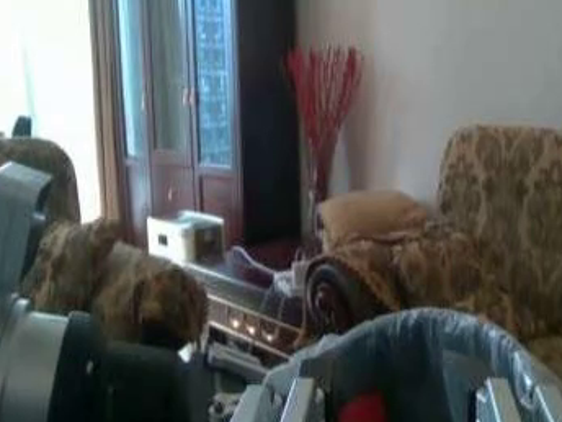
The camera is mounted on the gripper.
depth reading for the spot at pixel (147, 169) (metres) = 3.7
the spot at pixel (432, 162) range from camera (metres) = 2.4
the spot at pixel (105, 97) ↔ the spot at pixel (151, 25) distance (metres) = 0.8
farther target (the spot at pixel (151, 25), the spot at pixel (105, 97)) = spot at pixel (105, 97)
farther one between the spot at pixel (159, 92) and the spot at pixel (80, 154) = spot at pixel (80, 154)
